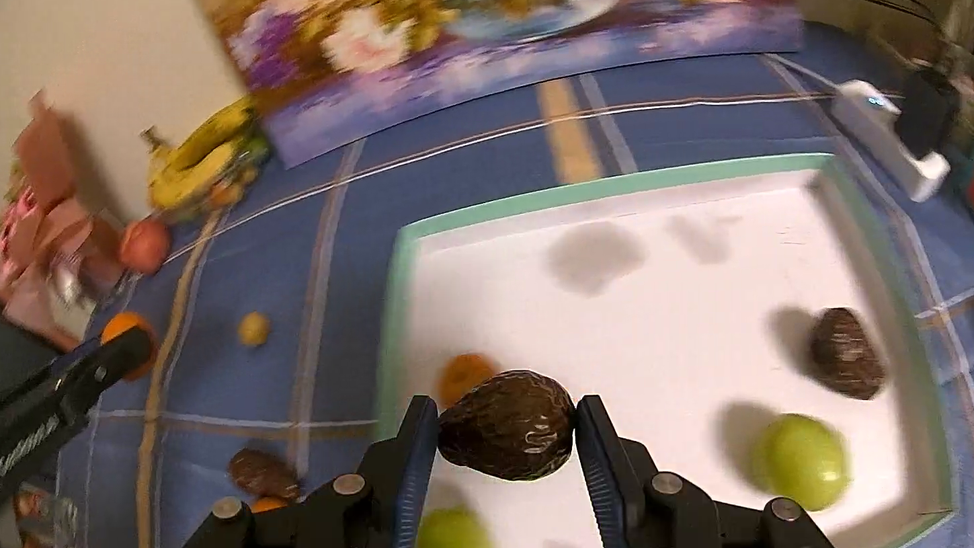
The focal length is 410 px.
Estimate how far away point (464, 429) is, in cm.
11.7
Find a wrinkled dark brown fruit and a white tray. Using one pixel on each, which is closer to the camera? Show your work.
Wrinkled dark brown fruit: pixel (509, 428), depth ~ 11.1 cm
White tray: pixel (670, 295), depth ~ 21.6 cm
Comparison: 11.1 < 21.6
Closer: wrinkled dark brown fruit
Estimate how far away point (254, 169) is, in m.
0.425
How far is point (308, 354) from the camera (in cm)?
27.3
